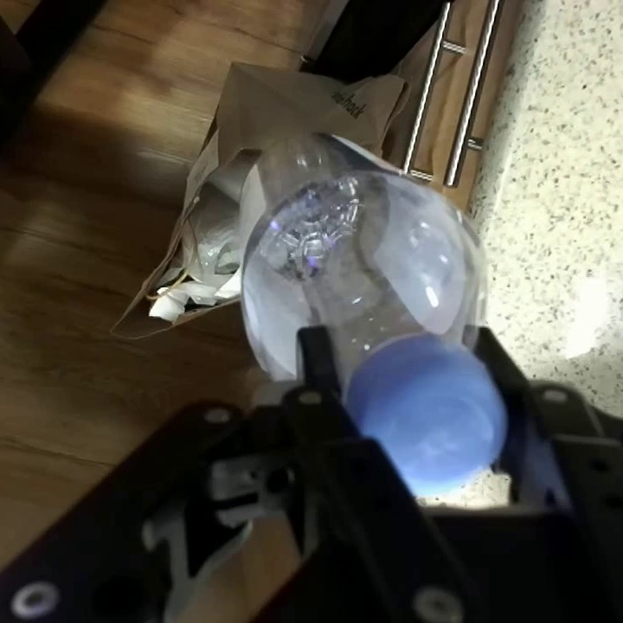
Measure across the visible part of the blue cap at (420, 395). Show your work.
True size ≈ 3.4 cm
Endpoints: (380, 348), (482, 469)
Size in pixels = √((482 − 380)² + (469 − 348)²) = 158 px
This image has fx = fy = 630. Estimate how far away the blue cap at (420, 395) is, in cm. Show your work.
Distance from the camera = focal length × true size / size in pixels = 630 × 3.4 / 158 = 13.6 cm
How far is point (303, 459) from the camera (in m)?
0.106
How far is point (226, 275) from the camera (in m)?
0.742
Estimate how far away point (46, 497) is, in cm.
118.8
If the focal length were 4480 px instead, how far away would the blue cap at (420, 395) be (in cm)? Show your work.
Distance from the camera = focal length × true size / size in pixels = 4480 × 3.4 / 158 = 96.4 cm
